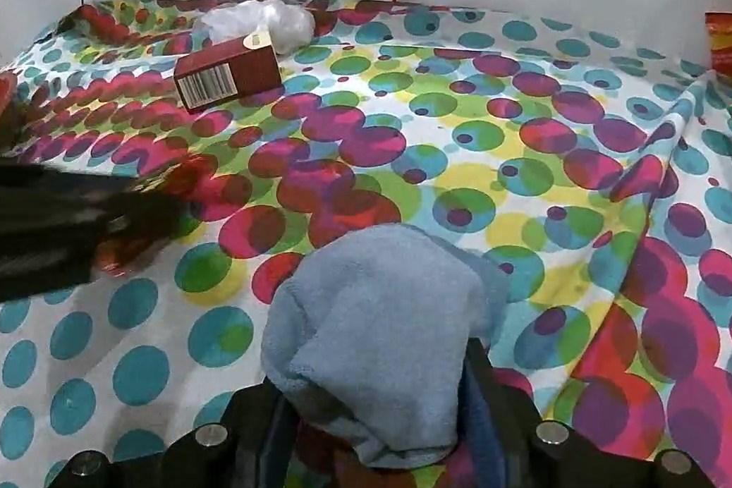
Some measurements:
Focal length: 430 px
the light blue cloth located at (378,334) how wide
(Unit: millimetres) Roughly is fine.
48
